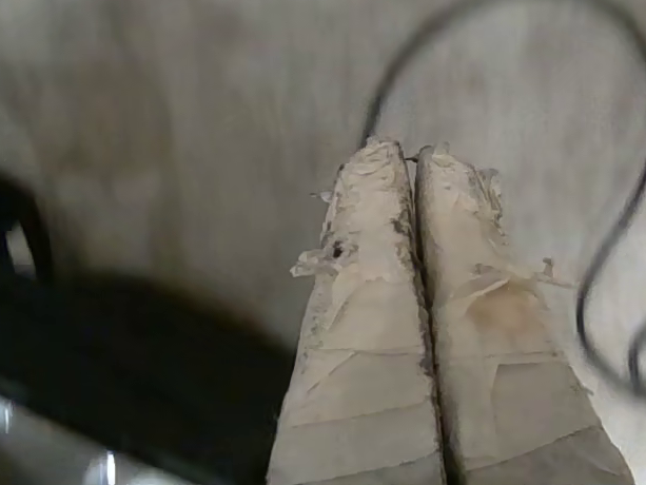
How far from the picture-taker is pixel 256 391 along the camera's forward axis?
0.437m

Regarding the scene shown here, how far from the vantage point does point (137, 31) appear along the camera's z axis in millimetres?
465

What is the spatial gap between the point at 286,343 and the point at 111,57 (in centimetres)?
26.1

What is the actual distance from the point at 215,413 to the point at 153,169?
0.694 feet

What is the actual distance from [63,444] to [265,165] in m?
0.249

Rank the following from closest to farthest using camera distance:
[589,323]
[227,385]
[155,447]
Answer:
[155,447], [227,385], [589,323]

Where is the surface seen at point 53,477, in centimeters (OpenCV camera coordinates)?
(-12.2, 10.7, 31.9)

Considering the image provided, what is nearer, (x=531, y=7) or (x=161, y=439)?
(x=161, y=439)

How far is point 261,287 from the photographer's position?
547 millimetres

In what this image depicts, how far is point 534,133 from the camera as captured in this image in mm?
462

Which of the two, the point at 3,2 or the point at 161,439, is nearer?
the point at 161,439

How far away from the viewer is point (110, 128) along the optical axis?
50.0cm

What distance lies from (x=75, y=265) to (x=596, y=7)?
17.06 inches

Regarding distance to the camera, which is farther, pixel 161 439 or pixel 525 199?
pixel 525 199

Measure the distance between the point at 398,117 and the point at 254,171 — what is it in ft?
0.373

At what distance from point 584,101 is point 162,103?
11.55 inches

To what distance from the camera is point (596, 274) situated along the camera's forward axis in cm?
50.4

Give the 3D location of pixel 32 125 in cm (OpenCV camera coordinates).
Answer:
(-21.4, -8.6, 50.7)

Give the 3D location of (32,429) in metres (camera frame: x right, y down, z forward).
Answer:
(-0.127, 0.082, 0.306)

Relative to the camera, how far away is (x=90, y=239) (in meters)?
0.547

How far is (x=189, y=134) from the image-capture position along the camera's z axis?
0.495 m

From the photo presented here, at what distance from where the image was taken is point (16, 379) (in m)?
0.306

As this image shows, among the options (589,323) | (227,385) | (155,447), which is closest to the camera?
(155,447)
